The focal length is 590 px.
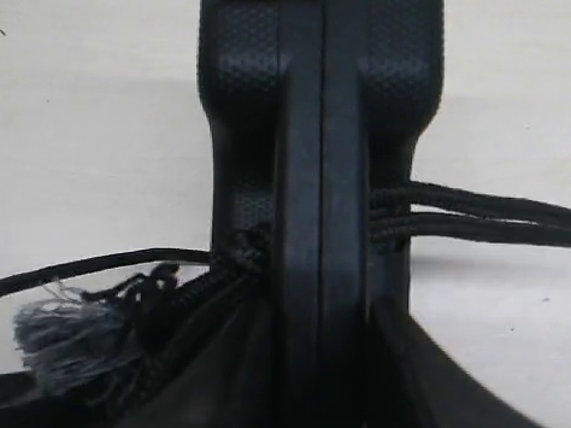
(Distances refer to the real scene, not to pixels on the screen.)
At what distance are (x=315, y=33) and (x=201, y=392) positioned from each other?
7.4 centimetres

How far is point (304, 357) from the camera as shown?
0.302ft

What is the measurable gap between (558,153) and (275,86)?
0.291 meters

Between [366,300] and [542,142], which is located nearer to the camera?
[366,300]

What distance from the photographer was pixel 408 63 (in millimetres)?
120

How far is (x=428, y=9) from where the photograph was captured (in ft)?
0.406

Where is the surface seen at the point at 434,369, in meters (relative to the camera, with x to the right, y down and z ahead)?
(0.021, 0.022, 0.085)

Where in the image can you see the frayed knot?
(60, 344)

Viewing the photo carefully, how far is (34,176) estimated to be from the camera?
35.6 centimetres

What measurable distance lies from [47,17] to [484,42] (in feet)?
0.903

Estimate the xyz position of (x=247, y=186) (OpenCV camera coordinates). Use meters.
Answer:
(-0.009, -0.007, 0.145)

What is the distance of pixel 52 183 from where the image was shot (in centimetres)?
35.5

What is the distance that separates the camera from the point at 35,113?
364mm

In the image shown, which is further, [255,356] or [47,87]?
[47,87]

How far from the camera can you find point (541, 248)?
0.345 meters

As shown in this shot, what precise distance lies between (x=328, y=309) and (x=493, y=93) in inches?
11.78

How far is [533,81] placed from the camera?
36.7cm

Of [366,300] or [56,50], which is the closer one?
[366,300]
